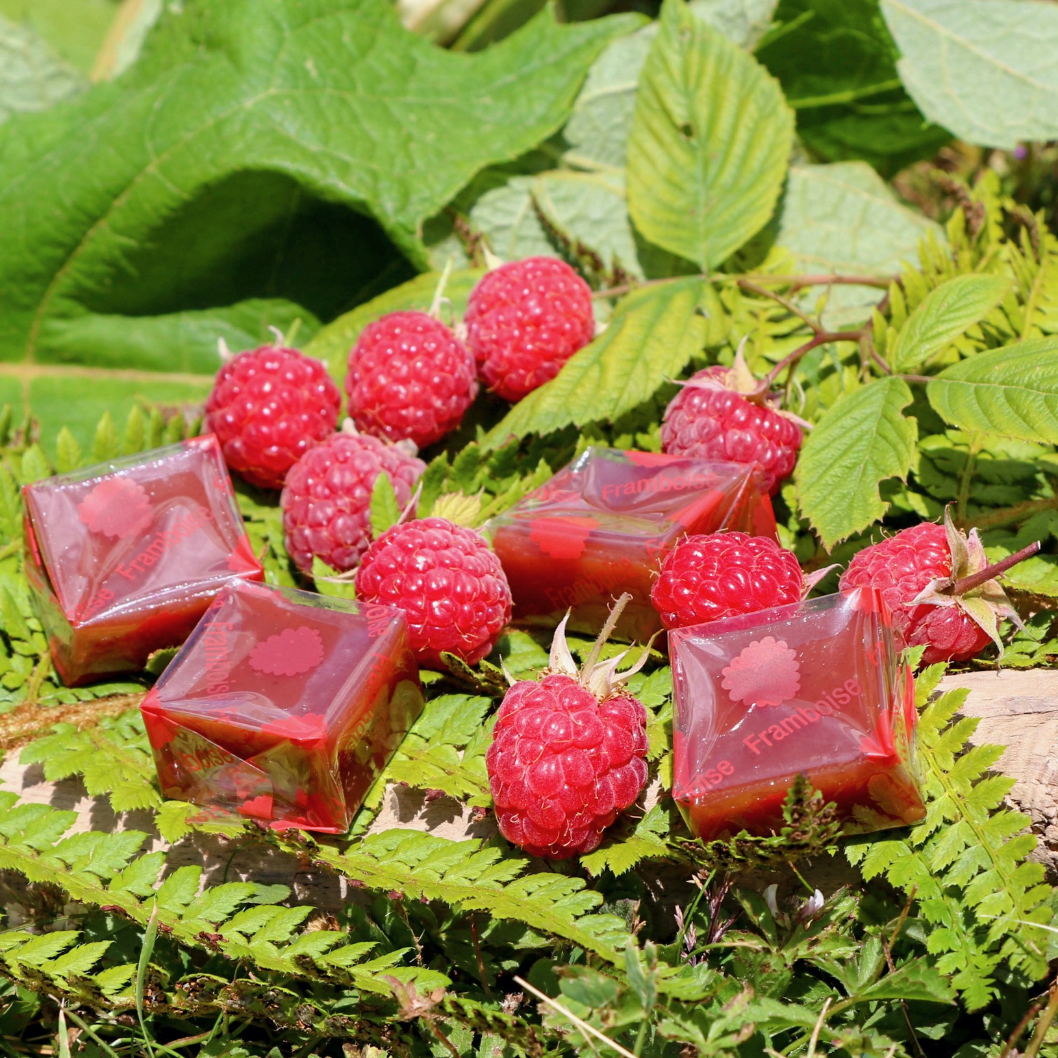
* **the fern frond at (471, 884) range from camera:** 18.4 cm.
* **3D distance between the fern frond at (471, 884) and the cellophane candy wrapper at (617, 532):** 4.7 cm.
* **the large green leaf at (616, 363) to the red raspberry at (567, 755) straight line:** 7.2 cm.
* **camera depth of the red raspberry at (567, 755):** 18.1 cm.
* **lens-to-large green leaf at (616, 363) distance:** 23.2 cm.
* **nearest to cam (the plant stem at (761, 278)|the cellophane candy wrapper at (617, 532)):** The cellophane candy wrapper.
